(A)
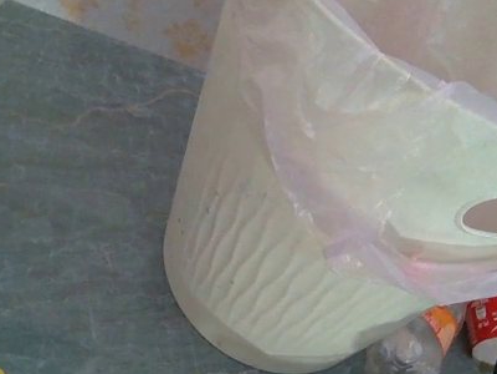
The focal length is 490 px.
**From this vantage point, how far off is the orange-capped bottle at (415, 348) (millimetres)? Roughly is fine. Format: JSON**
{"estimate_mm": 414}

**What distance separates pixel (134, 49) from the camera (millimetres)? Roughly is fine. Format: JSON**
{"estimate_mm": 615}

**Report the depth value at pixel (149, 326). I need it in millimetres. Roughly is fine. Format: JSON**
{"estimate_mm": 398}

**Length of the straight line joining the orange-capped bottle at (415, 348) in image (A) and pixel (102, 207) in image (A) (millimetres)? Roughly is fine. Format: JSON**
{"estimate_mm": 305}

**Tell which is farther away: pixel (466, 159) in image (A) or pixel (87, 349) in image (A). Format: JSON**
{"estimate": "pixel (87, 349) in image (A)"}

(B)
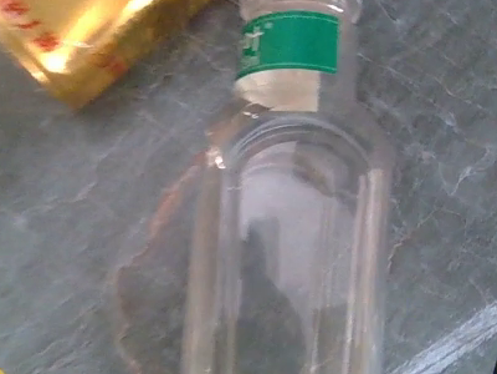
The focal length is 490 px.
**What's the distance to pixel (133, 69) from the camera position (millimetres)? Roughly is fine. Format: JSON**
{"estimate_mm": 194}

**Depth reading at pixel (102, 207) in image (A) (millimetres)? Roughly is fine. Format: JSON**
{"estimate_mm": 453}

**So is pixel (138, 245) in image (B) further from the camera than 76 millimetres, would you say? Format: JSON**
{"estimate": true}

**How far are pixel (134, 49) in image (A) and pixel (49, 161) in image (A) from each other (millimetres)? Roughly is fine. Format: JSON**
{"estimate_mm": 215}

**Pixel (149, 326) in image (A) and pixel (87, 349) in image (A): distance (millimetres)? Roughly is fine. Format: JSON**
{"estimate_mm": 52}

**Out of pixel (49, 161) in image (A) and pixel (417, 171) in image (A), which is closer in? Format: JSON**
{"estimate": "pixel (417, 171) in image (A)"}

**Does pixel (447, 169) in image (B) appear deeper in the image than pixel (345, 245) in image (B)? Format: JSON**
{"estimate": true}

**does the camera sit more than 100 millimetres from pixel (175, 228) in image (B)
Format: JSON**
{"estimate": true}

